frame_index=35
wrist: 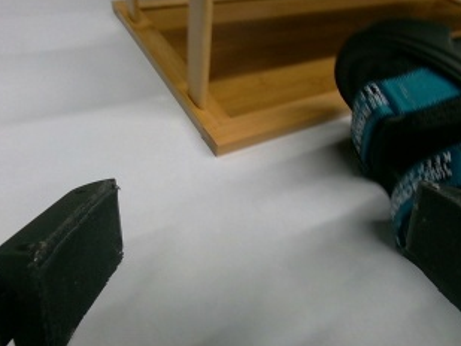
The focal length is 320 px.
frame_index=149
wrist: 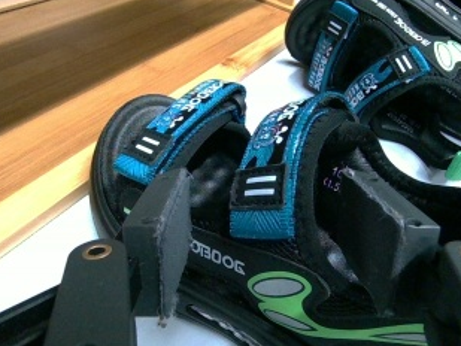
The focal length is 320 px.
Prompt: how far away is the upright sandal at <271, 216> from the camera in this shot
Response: ~97 mm

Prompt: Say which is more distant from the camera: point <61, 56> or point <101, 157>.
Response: point <61, 56>

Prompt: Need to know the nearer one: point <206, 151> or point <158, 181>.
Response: point <158, 181>

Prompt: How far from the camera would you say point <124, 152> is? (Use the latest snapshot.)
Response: ~113 mm

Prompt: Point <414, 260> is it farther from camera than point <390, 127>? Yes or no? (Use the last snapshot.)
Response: no

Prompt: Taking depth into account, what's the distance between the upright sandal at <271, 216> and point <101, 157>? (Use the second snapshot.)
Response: ~99 mm

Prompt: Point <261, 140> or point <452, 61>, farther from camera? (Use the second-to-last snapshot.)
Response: point <261, 140>

